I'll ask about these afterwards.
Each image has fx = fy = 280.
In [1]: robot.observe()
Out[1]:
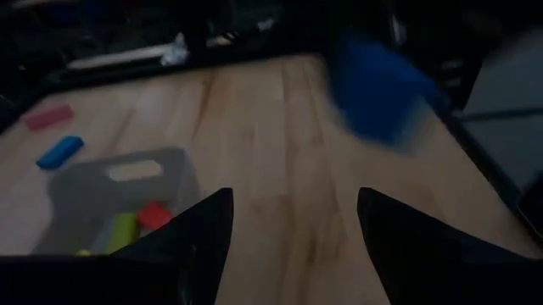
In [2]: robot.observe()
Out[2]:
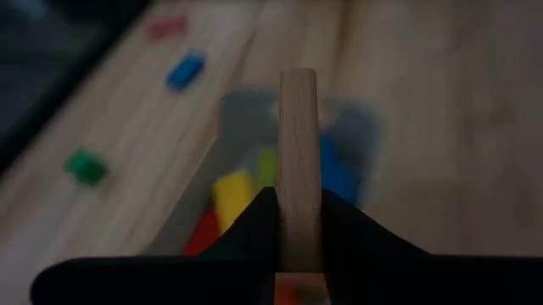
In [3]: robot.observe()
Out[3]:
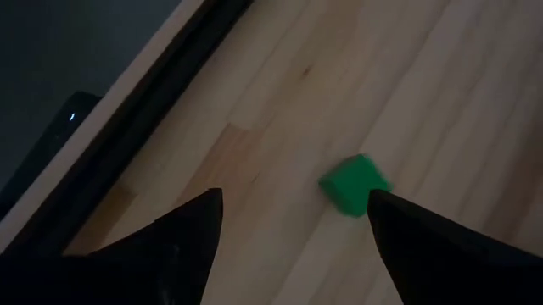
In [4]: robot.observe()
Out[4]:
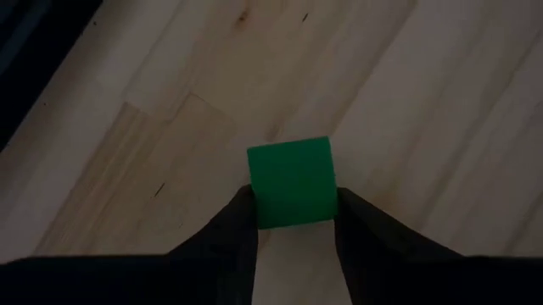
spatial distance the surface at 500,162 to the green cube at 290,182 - 9.7 centimetres
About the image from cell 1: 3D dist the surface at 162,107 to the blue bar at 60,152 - 16.5 centimetres
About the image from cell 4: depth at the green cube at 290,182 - 9.7 centimetres
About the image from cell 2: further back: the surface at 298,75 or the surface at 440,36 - the surface at 440,36
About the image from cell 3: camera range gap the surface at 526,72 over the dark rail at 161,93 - 5.2 centimetres
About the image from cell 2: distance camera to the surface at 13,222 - 31.1 centimetres
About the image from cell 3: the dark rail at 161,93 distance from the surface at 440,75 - 21.0 centimetres
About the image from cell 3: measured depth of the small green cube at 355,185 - 16.9 centimetres
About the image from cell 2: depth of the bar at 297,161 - 9.5 centimetres
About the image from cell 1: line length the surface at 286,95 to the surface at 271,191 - 19.8 centimetres
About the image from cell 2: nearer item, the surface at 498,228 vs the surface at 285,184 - the surface at 285,184
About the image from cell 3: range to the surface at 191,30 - 17.8 centimetres
